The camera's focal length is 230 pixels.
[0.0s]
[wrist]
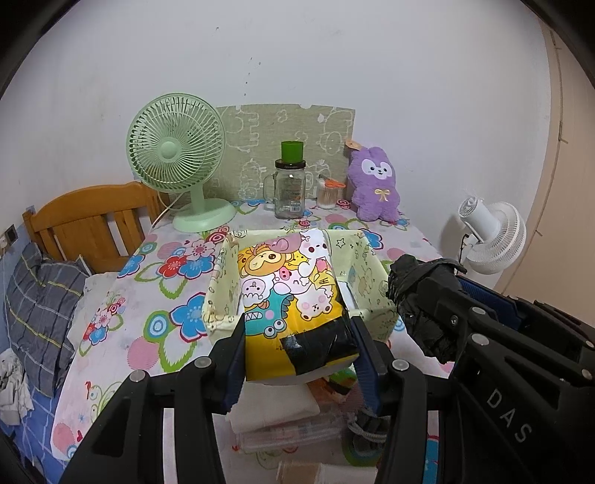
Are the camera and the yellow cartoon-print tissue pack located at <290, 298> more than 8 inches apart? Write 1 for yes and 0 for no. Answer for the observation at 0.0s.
0
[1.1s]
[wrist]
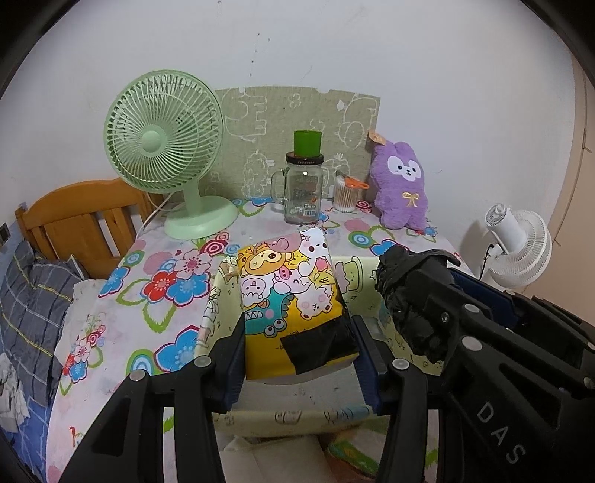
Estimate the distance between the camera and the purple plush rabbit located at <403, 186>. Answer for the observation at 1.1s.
approx. 17.6 inches
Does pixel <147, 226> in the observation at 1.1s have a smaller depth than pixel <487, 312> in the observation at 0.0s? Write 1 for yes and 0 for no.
0
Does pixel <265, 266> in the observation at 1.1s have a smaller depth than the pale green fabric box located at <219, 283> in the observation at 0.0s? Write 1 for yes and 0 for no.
1
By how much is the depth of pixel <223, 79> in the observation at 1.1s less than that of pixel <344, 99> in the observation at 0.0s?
5.3 inches
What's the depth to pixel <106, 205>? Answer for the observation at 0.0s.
approx. 22.1 inches
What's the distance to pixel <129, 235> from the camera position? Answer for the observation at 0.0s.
approx. 25.4 inches
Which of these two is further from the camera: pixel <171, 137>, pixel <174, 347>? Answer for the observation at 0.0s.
pixel <171, 137>
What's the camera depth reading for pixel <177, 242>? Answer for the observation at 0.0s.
approx. 18.5 inches
